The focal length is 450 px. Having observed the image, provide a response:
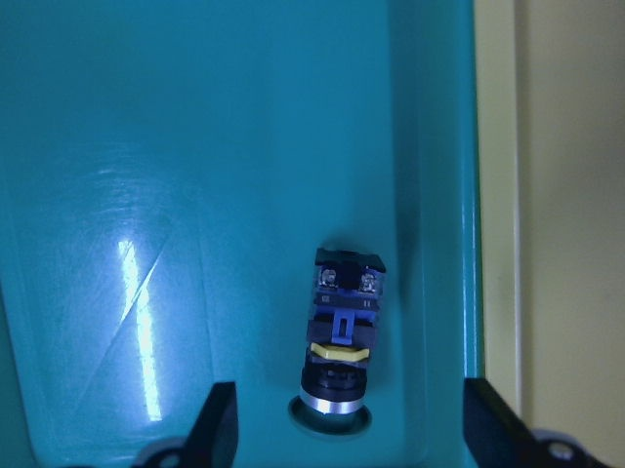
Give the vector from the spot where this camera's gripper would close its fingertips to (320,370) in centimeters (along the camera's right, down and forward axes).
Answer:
(-0.9, 0.0, 3.2)

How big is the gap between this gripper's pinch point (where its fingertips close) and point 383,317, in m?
0.064

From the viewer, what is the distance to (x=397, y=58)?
0.651 ft

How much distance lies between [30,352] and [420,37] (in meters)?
0.241

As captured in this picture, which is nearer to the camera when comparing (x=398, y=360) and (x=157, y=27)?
(x=157, y=27)

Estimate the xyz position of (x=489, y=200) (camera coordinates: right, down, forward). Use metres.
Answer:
(0.069, -0.013, 0.179)

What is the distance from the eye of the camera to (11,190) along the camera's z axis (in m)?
0.217

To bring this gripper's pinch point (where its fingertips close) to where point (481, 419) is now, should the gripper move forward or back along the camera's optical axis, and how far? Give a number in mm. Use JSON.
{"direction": "back", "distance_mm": 22}

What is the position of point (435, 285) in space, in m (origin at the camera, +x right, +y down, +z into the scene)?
(0.055, 0.023, 0.206)

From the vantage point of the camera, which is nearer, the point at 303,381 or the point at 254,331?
the point at 303,381

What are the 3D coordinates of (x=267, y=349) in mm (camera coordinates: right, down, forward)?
(-23, 57, 224)

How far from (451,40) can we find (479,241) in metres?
0.080

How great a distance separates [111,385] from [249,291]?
0.088 metres

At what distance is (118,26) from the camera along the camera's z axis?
7.95 inches

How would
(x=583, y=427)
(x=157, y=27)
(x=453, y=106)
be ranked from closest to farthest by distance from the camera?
(x=453, y=106), (x=157, y=27), (x=583, y=427)

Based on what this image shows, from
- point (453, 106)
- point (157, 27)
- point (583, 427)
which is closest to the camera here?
point (453, 106)

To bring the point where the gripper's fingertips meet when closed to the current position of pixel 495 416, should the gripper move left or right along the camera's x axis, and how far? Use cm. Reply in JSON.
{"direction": "right", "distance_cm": 3.9}

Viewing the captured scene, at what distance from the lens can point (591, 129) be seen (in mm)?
198

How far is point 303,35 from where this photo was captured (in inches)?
7.83

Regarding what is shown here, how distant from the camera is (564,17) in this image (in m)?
0.191

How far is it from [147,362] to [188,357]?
0.070ft

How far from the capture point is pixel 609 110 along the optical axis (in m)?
0.196

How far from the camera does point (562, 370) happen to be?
0.217 m

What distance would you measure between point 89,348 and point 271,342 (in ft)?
0.304

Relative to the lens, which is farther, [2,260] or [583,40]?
[2,260]

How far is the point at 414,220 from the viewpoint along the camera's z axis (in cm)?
20.9

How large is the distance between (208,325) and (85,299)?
6.2 cm
